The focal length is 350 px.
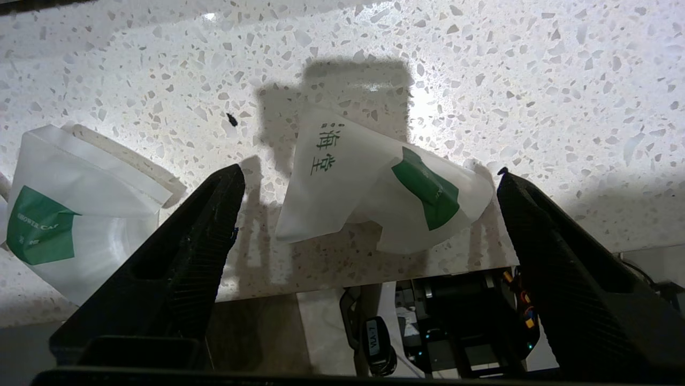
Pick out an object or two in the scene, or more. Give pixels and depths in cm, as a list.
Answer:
- shower cap packet [54,225]: 13.3 cm
- crumpled white packet [374,188]: 11.7 cm

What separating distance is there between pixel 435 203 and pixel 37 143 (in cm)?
16.0

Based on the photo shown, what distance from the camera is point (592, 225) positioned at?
0.155 m

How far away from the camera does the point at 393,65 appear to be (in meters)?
0.146

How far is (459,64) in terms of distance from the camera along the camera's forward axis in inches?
5.68

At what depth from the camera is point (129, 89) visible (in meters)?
0.156

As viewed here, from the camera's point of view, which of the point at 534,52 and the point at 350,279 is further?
the point at 350,279

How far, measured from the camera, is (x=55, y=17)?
0.496ft

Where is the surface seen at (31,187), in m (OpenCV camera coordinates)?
(-0.121, -0.002, 0.134)

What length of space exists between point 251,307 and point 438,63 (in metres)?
1.041

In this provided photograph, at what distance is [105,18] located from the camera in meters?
0.150

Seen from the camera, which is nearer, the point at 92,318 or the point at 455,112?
the point at 92,318

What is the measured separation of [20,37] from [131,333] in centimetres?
16.4

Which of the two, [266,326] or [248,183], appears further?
[266,326]

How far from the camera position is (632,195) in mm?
151

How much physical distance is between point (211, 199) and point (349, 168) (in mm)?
45

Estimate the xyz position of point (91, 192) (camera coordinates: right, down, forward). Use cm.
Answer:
(-9.8, 0.0, 13.4)

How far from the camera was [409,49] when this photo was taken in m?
0.145
